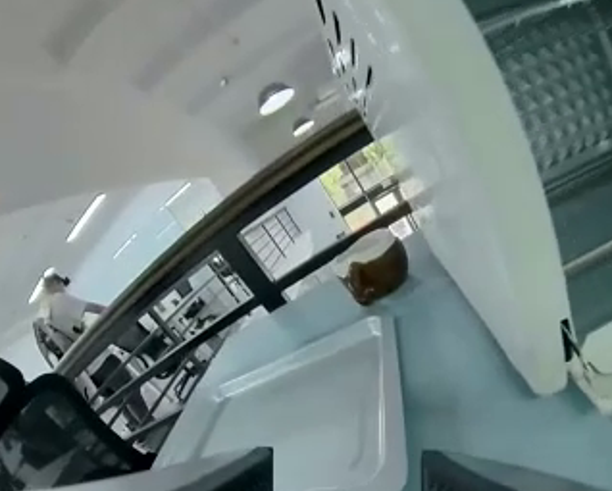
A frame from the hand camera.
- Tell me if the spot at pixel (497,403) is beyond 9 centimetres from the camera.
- yes
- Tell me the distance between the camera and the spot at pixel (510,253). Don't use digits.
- nine centimetres
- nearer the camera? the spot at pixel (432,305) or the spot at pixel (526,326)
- the spot at pixel (526,326)
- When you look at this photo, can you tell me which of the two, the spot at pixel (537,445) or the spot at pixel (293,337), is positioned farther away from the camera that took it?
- the spot at pixel (293,337)
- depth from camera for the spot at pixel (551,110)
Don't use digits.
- twenty-seven centimetres
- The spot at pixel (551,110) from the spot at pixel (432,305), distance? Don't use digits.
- twenty-eight centimetres
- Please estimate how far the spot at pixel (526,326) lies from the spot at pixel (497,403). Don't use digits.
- eight centimetres
